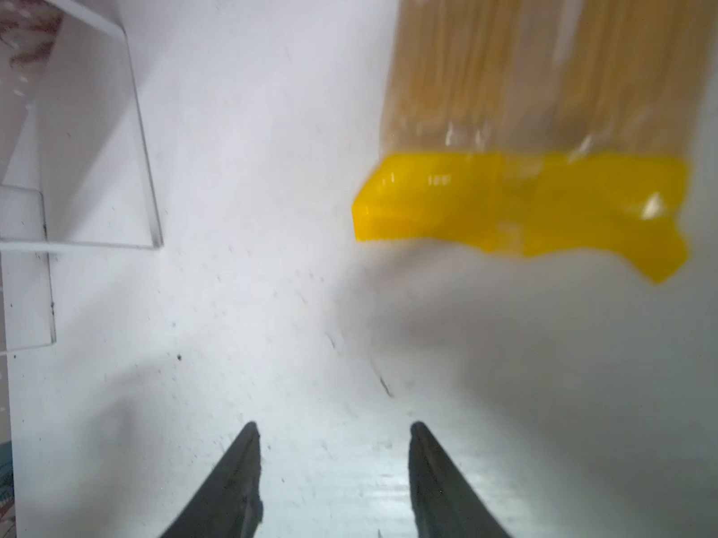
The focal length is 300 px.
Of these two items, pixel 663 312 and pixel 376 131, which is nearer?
pixel 663 312

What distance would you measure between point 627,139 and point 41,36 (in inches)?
25.74

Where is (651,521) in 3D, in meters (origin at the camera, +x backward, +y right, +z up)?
(-0.093, 0.082, -0.066)

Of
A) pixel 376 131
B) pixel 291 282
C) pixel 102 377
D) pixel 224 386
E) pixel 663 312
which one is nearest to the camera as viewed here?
pixel 663 312

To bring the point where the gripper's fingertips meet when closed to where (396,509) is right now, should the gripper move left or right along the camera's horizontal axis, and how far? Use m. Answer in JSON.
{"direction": "right", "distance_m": 0.024}

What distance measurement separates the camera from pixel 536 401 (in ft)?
0.347

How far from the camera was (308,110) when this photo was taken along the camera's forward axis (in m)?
0.155

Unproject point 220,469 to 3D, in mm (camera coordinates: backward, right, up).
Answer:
(-71, -34, -46)

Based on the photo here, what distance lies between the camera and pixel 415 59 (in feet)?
0.414

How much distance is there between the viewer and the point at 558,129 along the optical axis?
103mm

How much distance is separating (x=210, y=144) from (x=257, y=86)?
5.2 cm

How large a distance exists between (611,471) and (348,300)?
0.333 ft

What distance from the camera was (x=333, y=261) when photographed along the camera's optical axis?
0.146 m

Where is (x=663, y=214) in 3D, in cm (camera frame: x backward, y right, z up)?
(-9.1, 8.4, 1.4)

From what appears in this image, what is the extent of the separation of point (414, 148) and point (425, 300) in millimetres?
59

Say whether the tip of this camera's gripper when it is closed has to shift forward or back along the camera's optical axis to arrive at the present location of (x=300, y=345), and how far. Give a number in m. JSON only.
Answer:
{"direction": "forward", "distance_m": 0.061}

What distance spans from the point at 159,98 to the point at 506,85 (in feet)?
0.834

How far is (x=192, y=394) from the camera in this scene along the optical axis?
203mm

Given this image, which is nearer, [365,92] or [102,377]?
[365,92]

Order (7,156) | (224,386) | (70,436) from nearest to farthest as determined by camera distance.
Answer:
(224,386) → (70,436) → (7,156)

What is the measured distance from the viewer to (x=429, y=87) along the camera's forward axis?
4.85 inches

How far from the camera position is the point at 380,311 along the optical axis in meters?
0.134

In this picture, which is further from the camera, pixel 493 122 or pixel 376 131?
pixel 376 131

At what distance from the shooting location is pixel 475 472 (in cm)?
11.5

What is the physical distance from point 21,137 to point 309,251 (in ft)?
2.146

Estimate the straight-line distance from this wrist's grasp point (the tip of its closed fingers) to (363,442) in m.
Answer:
0.050

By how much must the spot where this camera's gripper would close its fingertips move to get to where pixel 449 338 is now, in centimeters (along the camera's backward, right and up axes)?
(-2.5, 4.3, 2.4)
